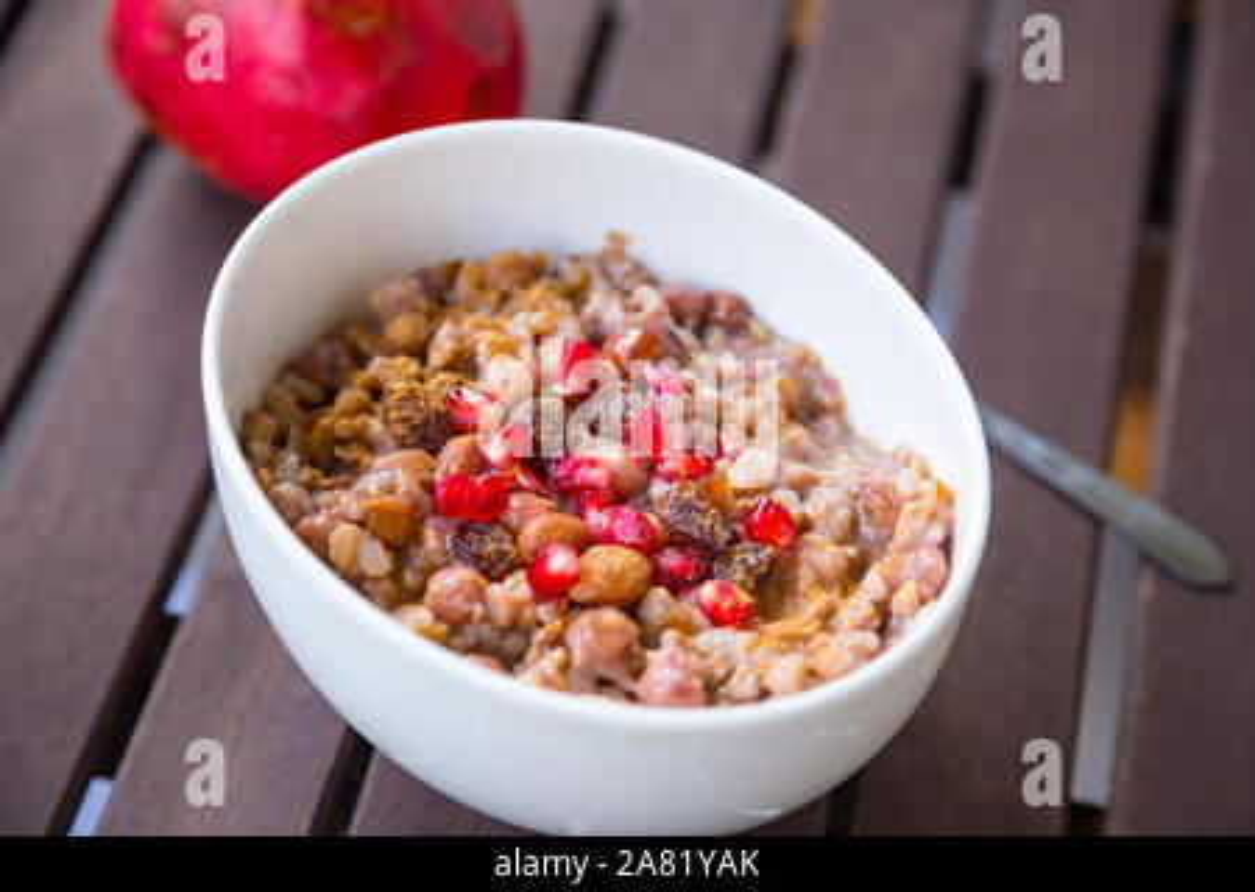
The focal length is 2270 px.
I'd like to know which is nearer the camera: the spot at (291,79) or the bowl rim near (503,681). Return JSON.

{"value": "bowl rim near (503,681)"}

Please give distance of the dessert in bowl near (606,508) from the bowl rim near (503,681). (in centimetres) Return JSON.

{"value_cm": 5.6}

The spot at (1052,505) nearer to the lens than the spot at (489,458)? Return JSON.

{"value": false}

What's the distance from my viewpoint to the dessert in bowl near (606,508) in centimetres? Return JSON.

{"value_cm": 41.4}

From this vantage point, how far off is the spot at (375,494) in centimetres? Return JSON.

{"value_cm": 40.8}

